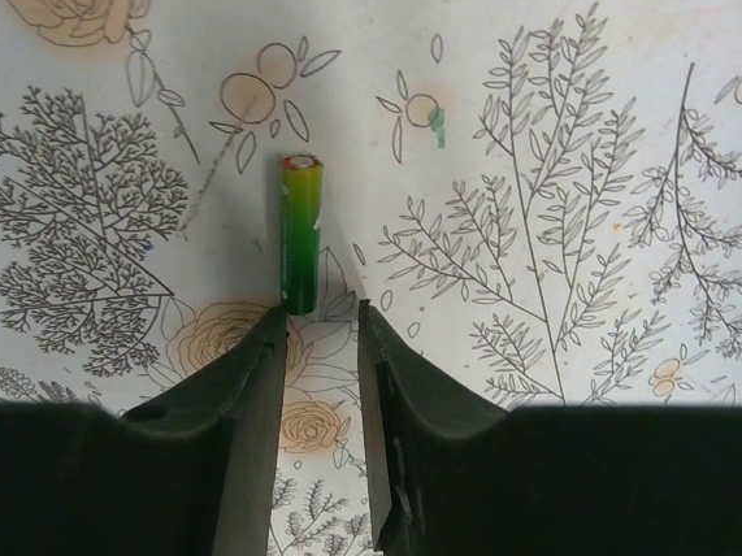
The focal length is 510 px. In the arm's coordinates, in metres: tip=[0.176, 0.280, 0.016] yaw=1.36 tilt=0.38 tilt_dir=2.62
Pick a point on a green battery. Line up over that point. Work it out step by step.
Green battery: at (302, 169)
Spot straight below the gripper: (320, 309)
Gap right in the picture ≈ -0.005 m
Gap up in the picture ≈ 0.047 m
Picture right, in the arm's axes = (cos(yaw), sin(yaw)) = (cos(1.36), sin(1.36)) = (0.209, 0.978)
Picture up, in the arm's axes = (-sin(yaw), cos(yaw)) = (-0.978, 0.209)
Move = gap right × picture right + gap up × picture up = -0.005 × (0.209, 0.978) + 0.047 × (-0.978, 0.209) = (-0.047, 0.005) m
Goal = tip + move = (0.176, 0.280) + (-0.047, 0.005) = (0.129, 0.285) m
Length of the move = √((-0.047)² + 0.005²) = 0.047 m
Lined up already (within 0.02 m)? 0.047 ≥ 0.02, so no
